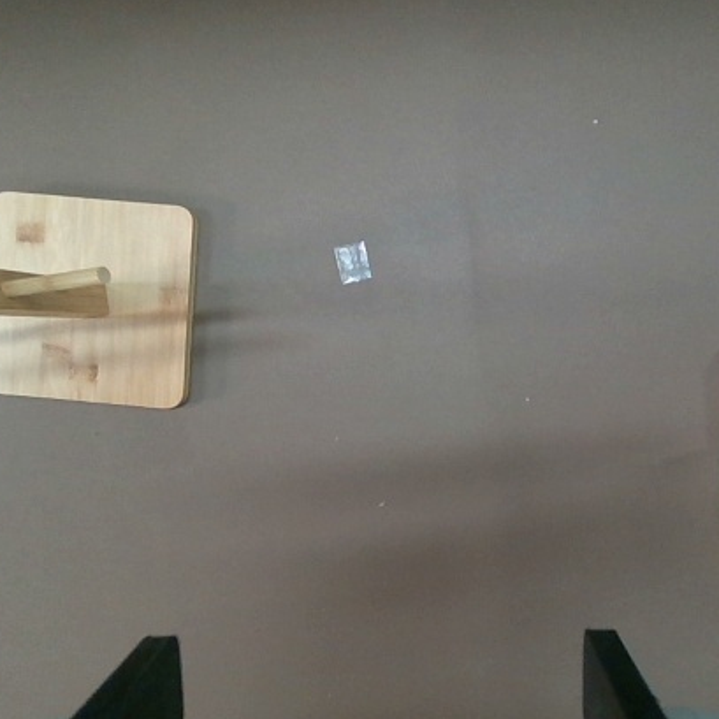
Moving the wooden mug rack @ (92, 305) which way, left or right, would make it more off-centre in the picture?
left
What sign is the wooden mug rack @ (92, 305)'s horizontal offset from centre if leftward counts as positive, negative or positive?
positive
